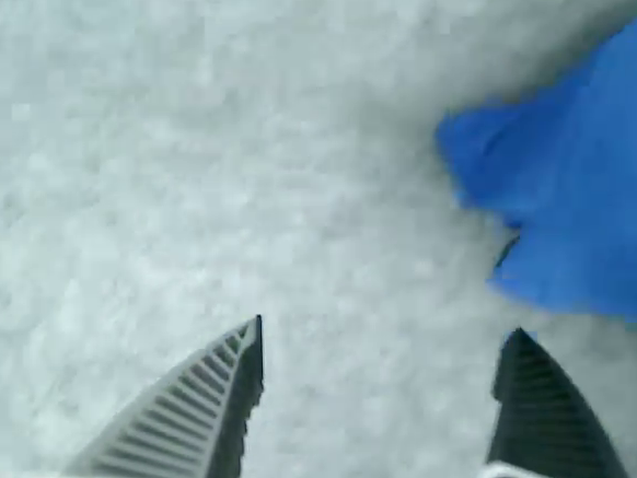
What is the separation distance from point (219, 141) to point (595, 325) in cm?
18.5

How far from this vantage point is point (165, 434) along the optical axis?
0.085 m

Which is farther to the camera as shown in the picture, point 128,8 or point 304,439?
point 304,439

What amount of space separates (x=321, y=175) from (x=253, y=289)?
60mm

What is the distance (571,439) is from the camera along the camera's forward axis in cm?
8.5

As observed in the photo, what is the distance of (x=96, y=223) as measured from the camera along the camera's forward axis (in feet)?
0.721

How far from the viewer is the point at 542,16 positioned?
7.87 inches

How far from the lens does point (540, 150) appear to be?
19.5 cm

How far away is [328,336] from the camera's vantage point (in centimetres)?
22.8

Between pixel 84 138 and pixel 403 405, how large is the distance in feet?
0.614

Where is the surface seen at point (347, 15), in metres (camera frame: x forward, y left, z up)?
(0.200, -0.012, 0.089)

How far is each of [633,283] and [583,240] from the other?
28 millimetres

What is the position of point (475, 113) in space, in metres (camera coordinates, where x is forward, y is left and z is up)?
(0.202, -0.063, 0.051)

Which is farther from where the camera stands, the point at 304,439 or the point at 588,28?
the point at 304,439

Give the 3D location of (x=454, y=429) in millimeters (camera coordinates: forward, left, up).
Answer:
(235, -65, -90)

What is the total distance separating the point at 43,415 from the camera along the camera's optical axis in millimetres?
244

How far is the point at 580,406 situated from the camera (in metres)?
0.093

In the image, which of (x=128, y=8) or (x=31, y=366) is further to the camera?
(x=31, y=366)

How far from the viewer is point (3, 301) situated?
0.231m

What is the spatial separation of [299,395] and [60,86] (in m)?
0.172

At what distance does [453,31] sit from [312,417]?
182mm
